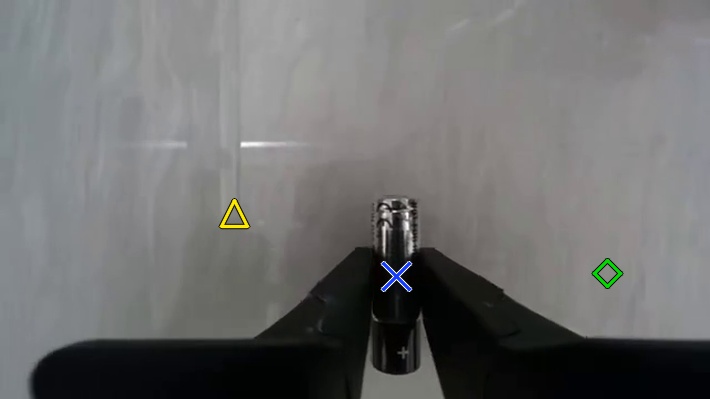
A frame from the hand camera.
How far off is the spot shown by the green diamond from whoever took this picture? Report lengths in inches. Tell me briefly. 4.4 inches or so.
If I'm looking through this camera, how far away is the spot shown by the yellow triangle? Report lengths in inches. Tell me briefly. Depth: 4.3 inches.
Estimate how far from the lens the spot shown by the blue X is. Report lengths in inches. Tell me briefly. It's roughly 3.6 inches from the lens.
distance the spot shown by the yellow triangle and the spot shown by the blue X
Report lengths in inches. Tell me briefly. Roughly 2.1 inches in a straight line.
